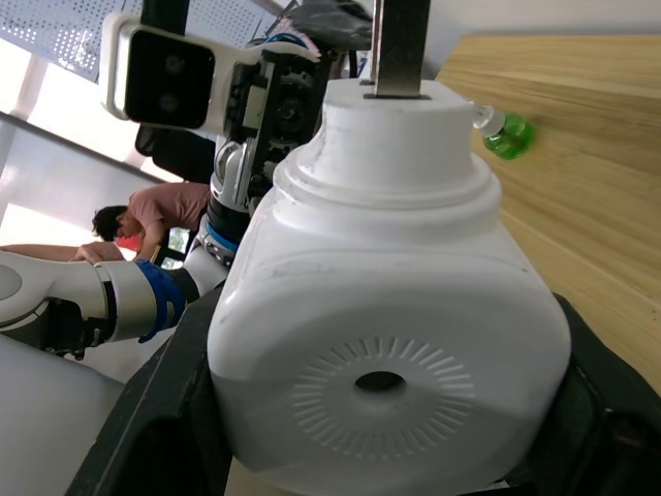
Question: Would the surface at (516, 476) be more than 16 centimetres from the camera in this shot? Answer yes or no.
Answer: No

Question: Quick one: depth of the surface at (298, 229)? (in centimeters)
Answer: 6.3

Question: Is the surface at (646, 315) farther from the camera than the surface at (611, 231), or is it the other way around?
Answer: surface at (611, 231)

Question: How much farther from the camera is the surface at (97, 314) than the surface at (264, 47)? (in centimeters)
Answer: 9.6

